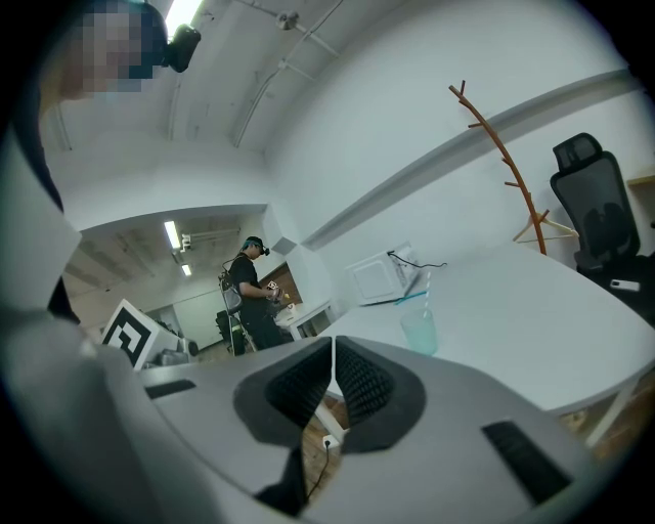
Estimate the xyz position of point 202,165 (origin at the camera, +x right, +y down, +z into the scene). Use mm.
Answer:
(-1543, -1139, 1336)

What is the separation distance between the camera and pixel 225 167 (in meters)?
1.550

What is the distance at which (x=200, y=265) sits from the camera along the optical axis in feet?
15.641

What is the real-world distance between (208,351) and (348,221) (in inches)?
230.38

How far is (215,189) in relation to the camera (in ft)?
4.628

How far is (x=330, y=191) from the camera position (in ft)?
4.605

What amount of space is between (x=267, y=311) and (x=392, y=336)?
1238 mm

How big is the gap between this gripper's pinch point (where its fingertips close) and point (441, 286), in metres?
0.744

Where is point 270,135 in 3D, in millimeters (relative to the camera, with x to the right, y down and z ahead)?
(-891, -1827, 1796)

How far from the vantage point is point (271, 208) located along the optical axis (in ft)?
5.990

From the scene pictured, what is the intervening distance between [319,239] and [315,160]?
0.894m

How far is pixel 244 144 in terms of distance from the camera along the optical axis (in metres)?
1.739

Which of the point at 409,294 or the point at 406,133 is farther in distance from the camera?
the point at 406,133

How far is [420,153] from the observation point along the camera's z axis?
832mm

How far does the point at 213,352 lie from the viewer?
12.071 ft

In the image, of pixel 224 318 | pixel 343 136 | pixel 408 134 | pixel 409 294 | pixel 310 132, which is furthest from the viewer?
pixel 224 318

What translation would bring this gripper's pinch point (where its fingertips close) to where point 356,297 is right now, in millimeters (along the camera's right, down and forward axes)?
(153, 161, 778)

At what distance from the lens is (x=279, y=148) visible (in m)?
1.749

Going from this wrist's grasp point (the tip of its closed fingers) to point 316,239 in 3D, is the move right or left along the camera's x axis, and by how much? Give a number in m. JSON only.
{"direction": "left", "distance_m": 0.178}

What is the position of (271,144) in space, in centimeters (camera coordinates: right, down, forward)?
(-87.9, -169.9, 186.0)

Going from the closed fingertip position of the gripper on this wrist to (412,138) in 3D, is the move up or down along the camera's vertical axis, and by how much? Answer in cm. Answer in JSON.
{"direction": "up", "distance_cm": 90.1}

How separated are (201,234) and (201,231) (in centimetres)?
93.7

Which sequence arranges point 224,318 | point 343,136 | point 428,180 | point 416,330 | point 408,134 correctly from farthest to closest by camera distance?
point 224,318 → point 343,136 → point 428,180 → point 408,134 → point 416,330

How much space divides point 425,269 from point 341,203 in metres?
0.904

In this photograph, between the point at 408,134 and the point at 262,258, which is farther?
the point at 262,258

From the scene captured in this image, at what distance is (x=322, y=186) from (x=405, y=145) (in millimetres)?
837

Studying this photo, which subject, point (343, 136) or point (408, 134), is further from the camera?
point (343, 136)
